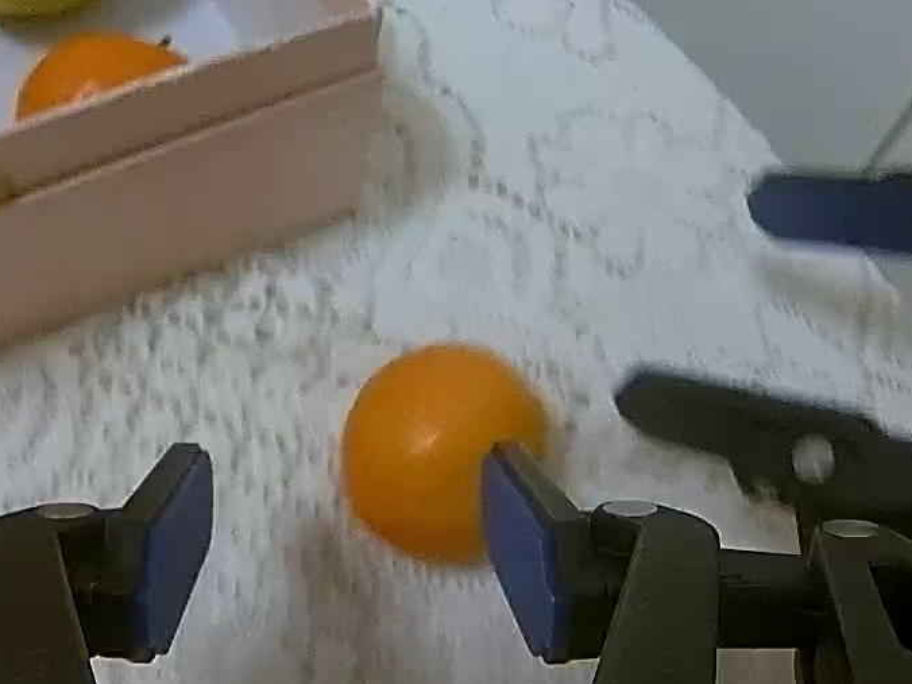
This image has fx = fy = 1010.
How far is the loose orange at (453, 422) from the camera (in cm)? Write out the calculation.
Actual span ≈ 4.2 cm
Opposite edges: (379, 541), (497, 354)
Span in pixels = √((497 − 379)² + (541 − 354)²) = 221 px
Depth = focal length × actual span / span in pixels = 1010 × 4.2 / 221 = 19.2 cm
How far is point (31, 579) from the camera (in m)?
0.085
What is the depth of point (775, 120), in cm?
55.5
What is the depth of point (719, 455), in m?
0.157
